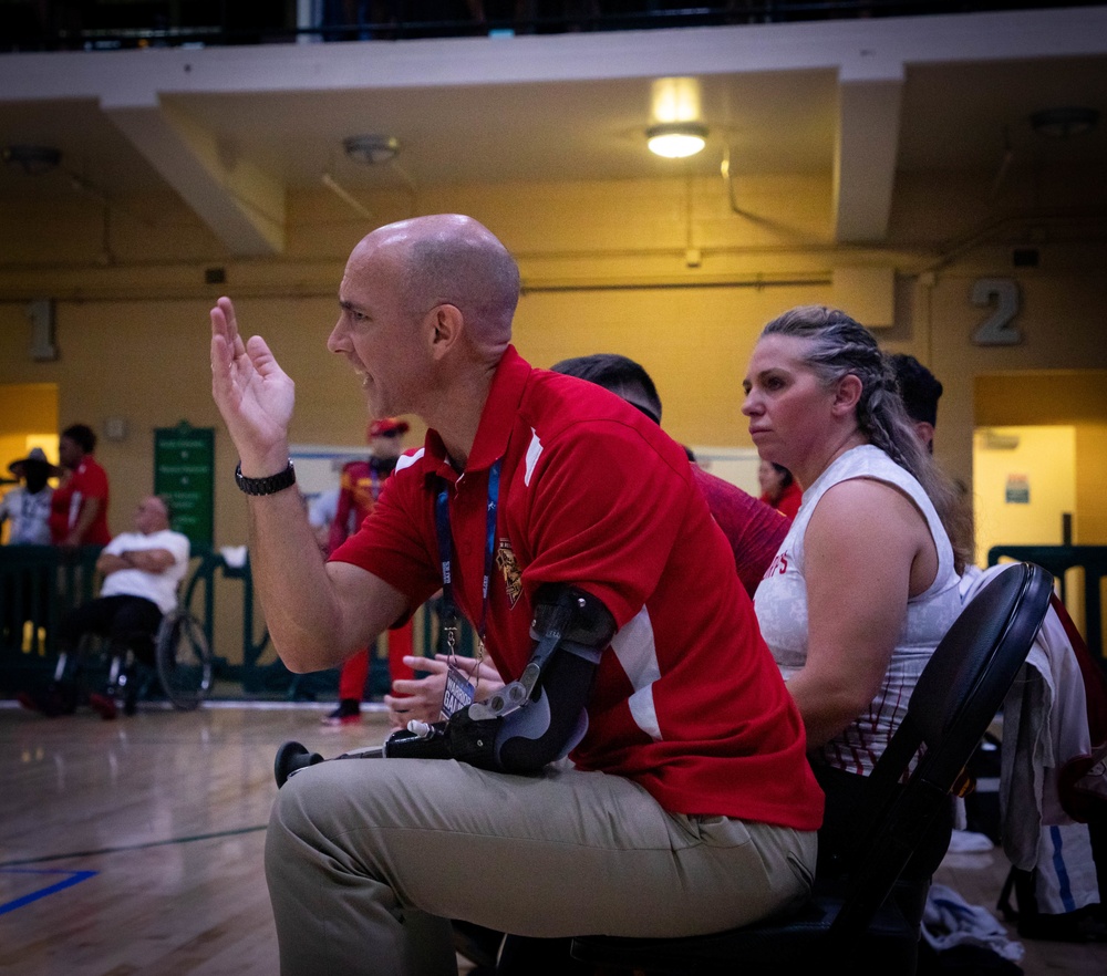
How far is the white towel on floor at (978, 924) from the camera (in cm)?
304.7
